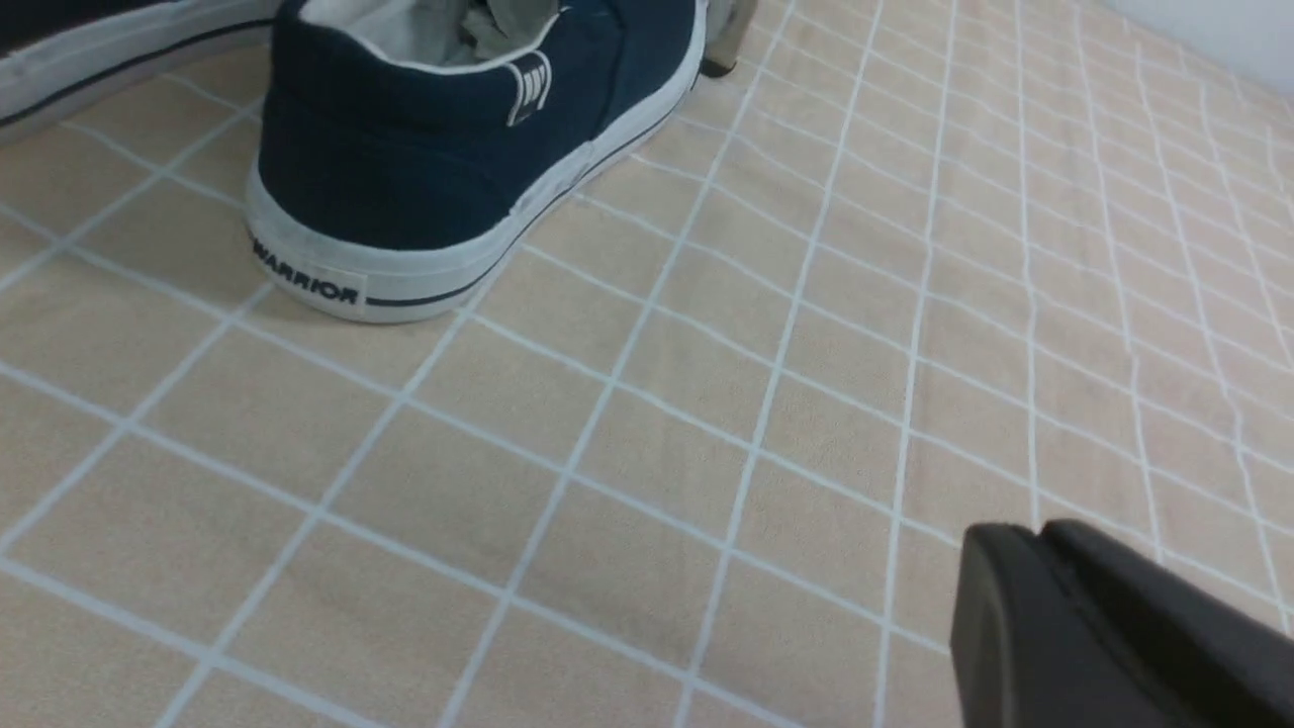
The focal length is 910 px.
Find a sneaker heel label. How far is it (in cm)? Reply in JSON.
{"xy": [326, 281], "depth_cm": 24.0}
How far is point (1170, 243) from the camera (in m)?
0.470
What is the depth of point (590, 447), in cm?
25.3
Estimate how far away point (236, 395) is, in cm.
22.6
